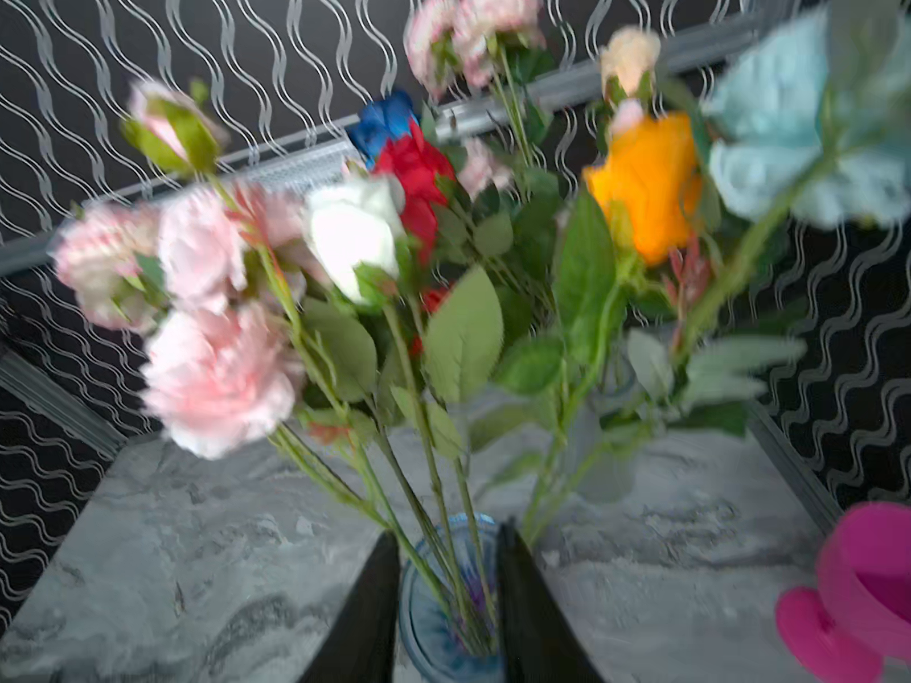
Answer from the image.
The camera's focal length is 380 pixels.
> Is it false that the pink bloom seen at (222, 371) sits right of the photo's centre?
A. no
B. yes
B
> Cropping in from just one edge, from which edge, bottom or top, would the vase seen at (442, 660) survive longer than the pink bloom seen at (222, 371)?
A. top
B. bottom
A
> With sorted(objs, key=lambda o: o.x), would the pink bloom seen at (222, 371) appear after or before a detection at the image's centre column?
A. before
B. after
A
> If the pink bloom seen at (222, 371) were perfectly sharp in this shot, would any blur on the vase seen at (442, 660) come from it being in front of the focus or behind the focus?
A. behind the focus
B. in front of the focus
A
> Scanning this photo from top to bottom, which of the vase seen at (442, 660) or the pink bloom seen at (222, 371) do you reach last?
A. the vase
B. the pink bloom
A
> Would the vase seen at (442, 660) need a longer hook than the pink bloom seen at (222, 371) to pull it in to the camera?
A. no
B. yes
B
